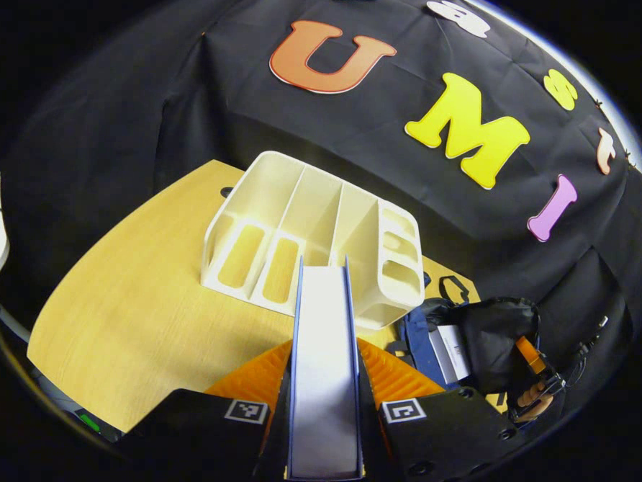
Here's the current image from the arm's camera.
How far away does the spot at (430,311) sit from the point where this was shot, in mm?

The depth is 461 millimetres.

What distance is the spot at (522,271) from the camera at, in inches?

23.1 inches from the camera.

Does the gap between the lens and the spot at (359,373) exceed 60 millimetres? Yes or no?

yes

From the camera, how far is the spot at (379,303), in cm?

I'd say 33.1 centimetres.

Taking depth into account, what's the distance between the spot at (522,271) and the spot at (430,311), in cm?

It's about 50.9 centimetres.

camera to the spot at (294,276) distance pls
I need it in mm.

I'd estimate 428 millimetres.

